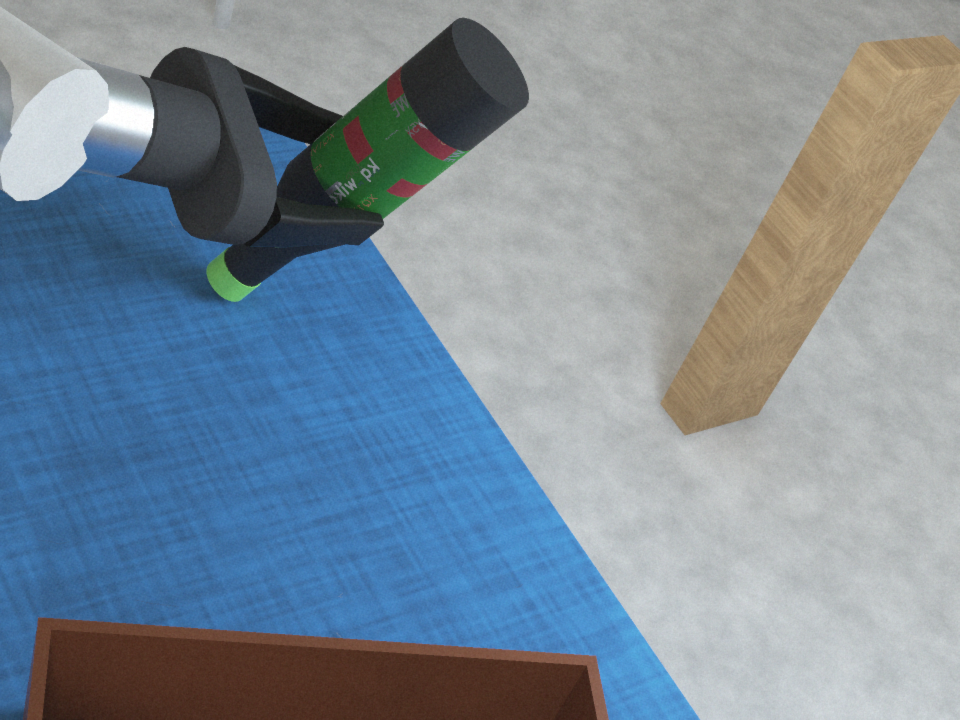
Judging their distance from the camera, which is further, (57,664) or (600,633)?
(600,633)

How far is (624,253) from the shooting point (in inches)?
89.31

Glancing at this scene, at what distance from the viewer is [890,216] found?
2.58 m

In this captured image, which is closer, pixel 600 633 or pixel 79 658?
pixel 79 658

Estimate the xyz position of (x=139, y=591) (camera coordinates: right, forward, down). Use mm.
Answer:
(-174, 746, 118)

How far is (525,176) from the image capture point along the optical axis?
2.33 meters

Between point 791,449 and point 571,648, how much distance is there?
4.327 ft

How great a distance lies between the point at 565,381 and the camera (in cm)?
202.1

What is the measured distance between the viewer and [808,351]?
223.2 cm

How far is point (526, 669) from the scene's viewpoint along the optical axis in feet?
2.29

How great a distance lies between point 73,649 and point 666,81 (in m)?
2.19

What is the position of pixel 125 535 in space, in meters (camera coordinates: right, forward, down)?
(-0.186, 0.767, 0.092)

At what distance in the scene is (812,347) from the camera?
88.26 inches

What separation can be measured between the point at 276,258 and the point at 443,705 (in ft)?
0.99

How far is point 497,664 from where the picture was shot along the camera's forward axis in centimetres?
69.2

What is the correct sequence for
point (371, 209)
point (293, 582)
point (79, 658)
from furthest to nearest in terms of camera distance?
point (371, 209), point (293, 582), point (79, 658)

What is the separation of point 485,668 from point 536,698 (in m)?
0.04

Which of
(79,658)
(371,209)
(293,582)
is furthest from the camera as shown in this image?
(371,209)

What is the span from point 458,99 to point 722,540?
1.22 meters

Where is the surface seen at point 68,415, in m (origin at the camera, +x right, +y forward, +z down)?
(-0.228, 0.812, 0.031)

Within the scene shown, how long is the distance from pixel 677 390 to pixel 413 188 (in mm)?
1226

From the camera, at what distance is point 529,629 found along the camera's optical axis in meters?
0.80
